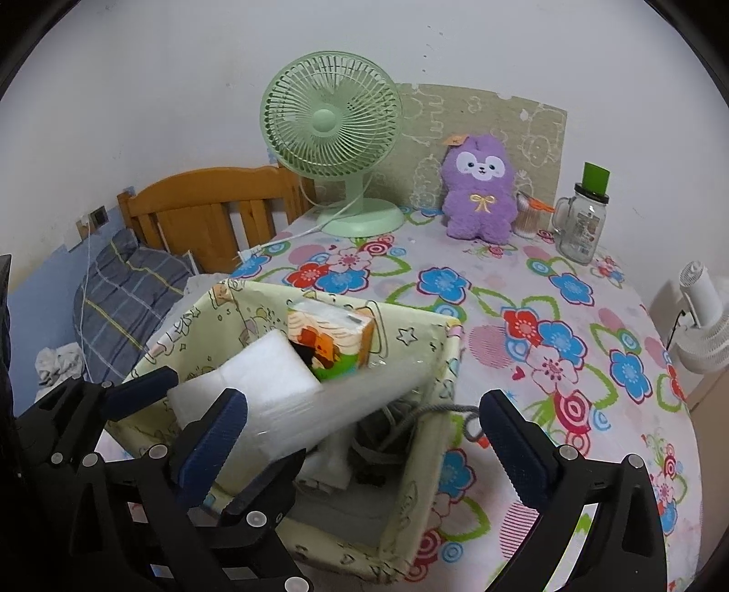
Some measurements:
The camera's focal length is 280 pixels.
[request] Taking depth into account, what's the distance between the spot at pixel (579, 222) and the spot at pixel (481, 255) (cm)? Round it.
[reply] 21
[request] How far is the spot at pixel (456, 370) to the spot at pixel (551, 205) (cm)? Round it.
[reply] 56
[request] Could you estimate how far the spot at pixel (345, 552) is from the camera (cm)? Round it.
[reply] 8
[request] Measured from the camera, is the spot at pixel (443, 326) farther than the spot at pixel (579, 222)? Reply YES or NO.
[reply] NO.
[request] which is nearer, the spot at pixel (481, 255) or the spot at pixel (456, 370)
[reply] spot at pixel (456, 370)
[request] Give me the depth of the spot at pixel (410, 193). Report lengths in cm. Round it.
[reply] 58
